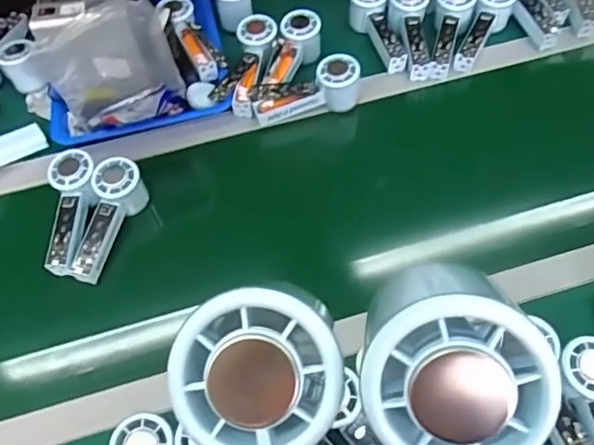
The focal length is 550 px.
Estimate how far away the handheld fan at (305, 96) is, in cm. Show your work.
Edge pixels: (251, 99), (359, 79)
Actual size ~ 15.1 cm
Size in pixels = sqrt((359 - 251)**2 + (99 - 79)**2) = 110 px
Depth = focal length * actual size / size in pixels = 550 * 15.1 / 110 = 75.5 cm
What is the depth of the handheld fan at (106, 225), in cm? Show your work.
Edge pixels: (124, 157), (93, 285)
Actual size ~ 15.8 cm
Size in pixels = sqrt((124 - 93)**2 + (285 - 157)**2) = 132 px
Depth = focal length * actual size / size in pixels = 550 * 15.8 / 132 = 65.8 cm
